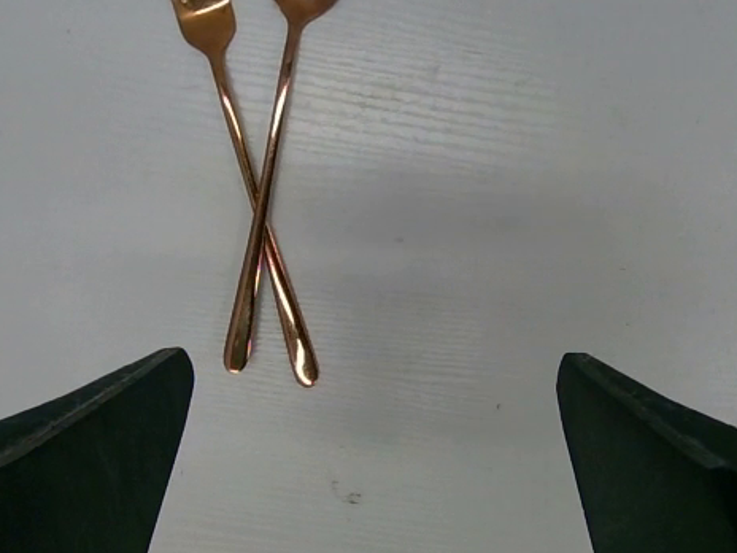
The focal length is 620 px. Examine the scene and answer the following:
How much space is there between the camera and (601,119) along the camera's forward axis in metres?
0.266

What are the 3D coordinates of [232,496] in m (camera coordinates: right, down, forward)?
(-0.067, 0.108, 0.305)

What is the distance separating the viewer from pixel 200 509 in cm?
30.8

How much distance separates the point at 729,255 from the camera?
0.274 metres

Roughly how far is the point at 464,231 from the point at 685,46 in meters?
0.122

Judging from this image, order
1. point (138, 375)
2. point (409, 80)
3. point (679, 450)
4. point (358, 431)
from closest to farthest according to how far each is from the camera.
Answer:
point (679, 450), point (138, 375), point (409, 80), point (358, 431)

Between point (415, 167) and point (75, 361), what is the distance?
183mm

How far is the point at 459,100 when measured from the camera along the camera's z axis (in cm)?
26.8

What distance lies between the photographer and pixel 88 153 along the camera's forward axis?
0.279m

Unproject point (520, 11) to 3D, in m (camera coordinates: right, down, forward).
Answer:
(0.064, -0.112, 0.261)

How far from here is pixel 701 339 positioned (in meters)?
0.281

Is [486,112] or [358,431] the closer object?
[486,112]

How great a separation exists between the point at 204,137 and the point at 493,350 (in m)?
0.161

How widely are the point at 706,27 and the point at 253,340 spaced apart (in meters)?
0.241

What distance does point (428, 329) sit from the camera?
0.940ft

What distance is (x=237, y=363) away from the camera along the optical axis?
288 mm

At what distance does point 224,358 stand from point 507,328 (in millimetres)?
131

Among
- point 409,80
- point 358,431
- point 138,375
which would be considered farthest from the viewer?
point 358,431

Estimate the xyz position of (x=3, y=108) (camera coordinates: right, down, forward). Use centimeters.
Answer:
(-15.8, -7.3, 27.7)

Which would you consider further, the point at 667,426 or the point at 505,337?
the point at 505,337

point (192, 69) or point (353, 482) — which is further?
point (353, 482)

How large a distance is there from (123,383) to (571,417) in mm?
94

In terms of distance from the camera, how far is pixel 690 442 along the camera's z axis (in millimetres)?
86
